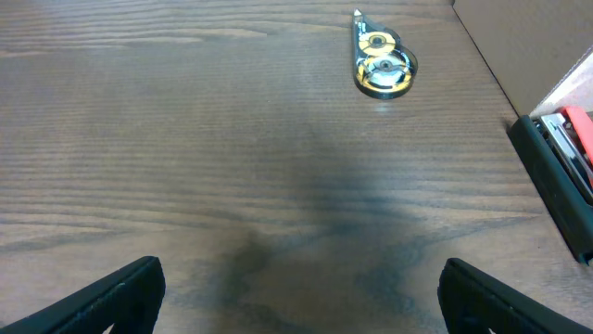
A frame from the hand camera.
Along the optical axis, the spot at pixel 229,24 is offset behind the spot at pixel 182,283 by 11.0 cm.
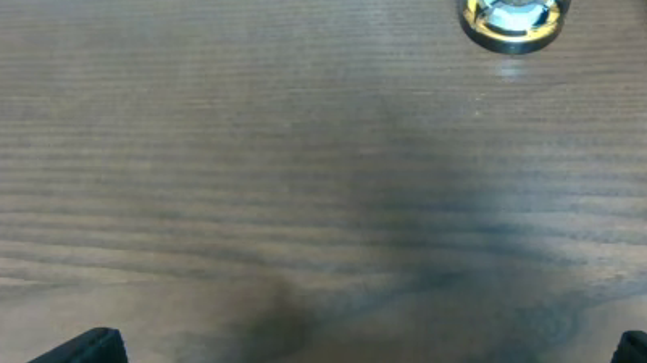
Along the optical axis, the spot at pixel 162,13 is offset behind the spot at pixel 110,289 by 6.4 cm.
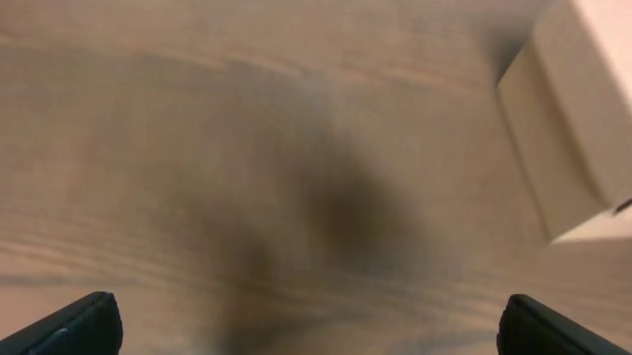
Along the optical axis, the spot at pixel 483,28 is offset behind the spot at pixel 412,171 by 7.3 cm.
